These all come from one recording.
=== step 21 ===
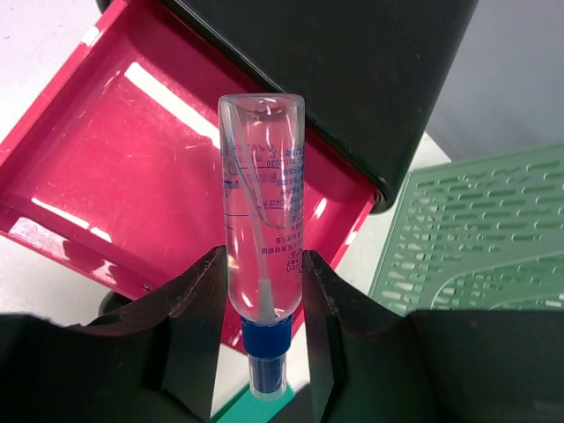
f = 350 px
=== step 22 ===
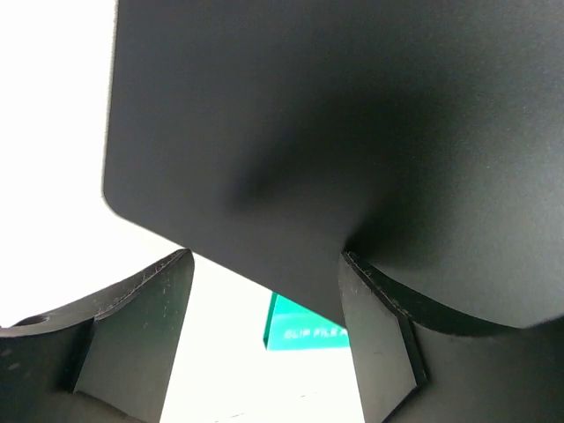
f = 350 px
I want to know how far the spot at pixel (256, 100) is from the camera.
approximately 0.127m
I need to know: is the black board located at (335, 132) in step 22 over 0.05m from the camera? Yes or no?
yes
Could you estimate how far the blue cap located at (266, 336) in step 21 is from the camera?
approximately 0.142m
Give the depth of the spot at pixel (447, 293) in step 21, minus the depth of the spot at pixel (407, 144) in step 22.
0.224m
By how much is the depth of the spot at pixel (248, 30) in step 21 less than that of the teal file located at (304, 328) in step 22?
0.091m
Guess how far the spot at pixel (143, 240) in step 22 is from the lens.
approximately 0.194m
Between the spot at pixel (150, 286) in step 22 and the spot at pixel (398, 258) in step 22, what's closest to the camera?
the spot at pixel (150, 286) in step 22
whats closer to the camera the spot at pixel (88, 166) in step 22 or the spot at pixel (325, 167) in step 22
the spot at pixel (325, 167) in step 22
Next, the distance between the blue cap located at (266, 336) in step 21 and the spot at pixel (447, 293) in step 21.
approximately 0.269m
